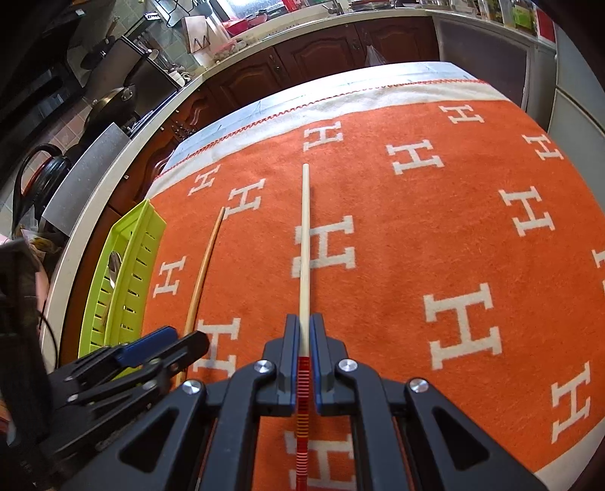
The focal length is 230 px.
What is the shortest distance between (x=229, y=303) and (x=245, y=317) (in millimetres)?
22

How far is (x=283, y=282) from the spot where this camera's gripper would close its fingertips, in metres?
0.04

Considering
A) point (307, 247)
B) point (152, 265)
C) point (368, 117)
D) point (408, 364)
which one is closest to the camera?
point (408, 364)

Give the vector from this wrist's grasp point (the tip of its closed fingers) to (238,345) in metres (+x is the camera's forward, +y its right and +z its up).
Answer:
(0.026, -0.048, -0.025)

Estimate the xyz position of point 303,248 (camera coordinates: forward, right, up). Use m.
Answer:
(0.157, 0.000, 0.008)

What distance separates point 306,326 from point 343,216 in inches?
3.67

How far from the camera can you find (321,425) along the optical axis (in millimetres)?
110

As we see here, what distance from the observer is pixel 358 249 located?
15.6 centimetres

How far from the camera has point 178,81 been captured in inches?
27.45

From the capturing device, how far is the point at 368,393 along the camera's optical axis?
0.209 feet

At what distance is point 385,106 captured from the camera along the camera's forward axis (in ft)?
0.75

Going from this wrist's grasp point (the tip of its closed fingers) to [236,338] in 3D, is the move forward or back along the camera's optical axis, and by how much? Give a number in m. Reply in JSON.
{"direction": "forward", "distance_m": 0.029}

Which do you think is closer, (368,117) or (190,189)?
(368,117)

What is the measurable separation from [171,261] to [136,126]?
0.69 metres

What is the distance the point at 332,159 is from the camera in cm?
20.9

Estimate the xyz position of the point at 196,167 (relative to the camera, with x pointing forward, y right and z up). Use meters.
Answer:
(0.325, -0.173, 0.151)

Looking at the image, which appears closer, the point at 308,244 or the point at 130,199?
the point at 308,244

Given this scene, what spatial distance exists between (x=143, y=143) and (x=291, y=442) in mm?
687

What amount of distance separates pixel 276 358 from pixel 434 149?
21.1cm

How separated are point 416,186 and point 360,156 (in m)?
0.07

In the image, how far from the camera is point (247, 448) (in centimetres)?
4.6

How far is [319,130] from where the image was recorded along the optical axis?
243 millimetres

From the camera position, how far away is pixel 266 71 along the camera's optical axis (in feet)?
2.50

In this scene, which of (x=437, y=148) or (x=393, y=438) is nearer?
(x=393, y=438)

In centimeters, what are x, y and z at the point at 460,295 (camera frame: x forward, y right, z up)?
(11.5, 9.5, -2.1)

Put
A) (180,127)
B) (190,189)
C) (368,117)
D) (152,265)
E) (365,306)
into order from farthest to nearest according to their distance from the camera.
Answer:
(180,127), (190,189), (152,265), (368,117), (365,306)

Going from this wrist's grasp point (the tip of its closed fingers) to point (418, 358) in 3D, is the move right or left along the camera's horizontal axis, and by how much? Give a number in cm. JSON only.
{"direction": "right", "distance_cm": 6.3}
